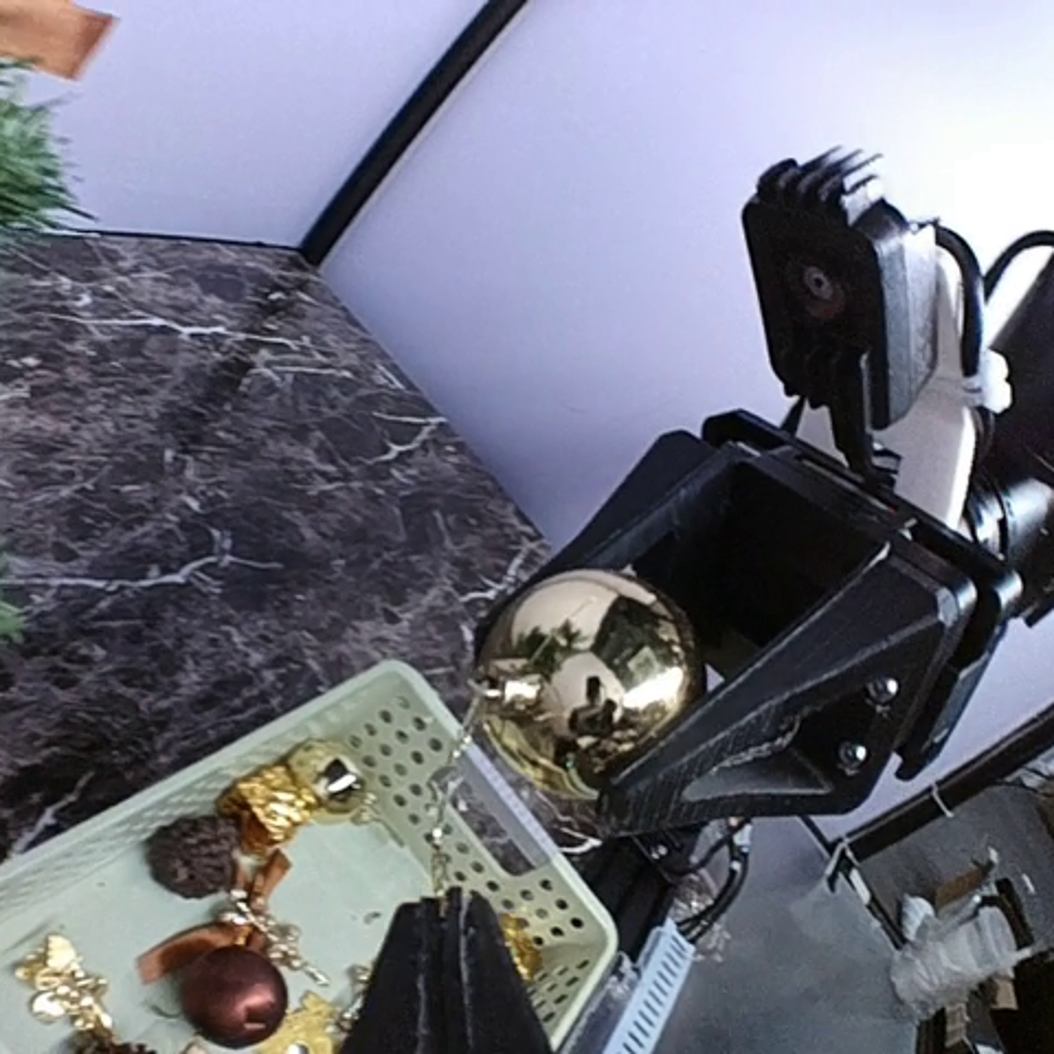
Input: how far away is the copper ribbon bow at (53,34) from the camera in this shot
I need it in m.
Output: 0.094 meters
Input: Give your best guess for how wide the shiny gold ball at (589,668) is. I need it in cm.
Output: 4.5 centimeters
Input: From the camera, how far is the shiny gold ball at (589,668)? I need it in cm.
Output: 13.6 centimeters
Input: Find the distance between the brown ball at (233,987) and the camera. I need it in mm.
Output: 270 millimeters
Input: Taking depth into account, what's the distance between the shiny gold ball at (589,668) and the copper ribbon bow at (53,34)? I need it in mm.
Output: 146 millimeters
